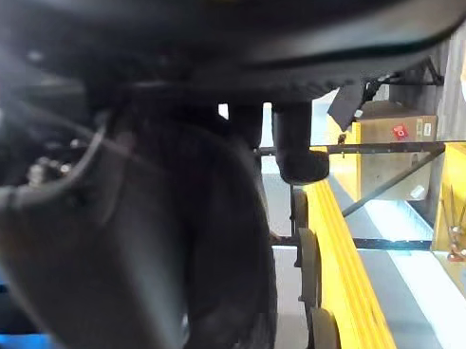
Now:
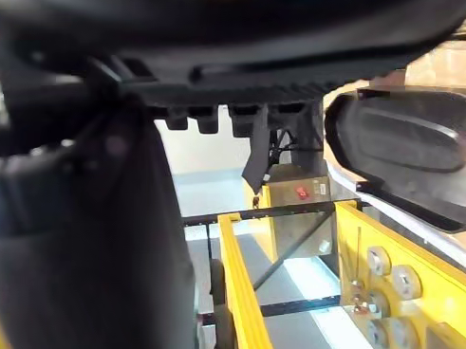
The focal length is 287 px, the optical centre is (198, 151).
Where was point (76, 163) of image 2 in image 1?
on the gripper
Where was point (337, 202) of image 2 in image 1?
[448, 143]
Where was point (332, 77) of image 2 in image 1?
on the gripper
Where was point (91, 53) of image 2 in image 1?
on the gripper
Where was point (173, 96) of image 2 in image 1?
on the gripper
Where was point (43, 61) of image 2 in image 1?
on the gripper
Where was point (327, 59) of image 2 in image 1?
on the gripper
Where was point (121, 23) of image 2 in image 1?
on the gripper
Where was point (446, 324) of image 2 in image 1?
out of view
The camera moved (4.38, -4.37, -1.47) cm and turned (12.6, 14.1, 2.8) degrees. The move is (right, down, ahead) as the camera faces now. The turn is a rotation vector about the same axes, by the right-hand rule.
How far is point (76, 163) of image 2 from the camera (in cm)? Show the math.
In image 1: it moves with the camera, so can't triangulate
Depth by eye ≈ 5.5 cm
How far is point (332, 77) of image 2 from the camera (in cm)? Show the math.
In image 1: it moves with the camera, so can't triangulate
Depth by eye ≈ 7.2 cm
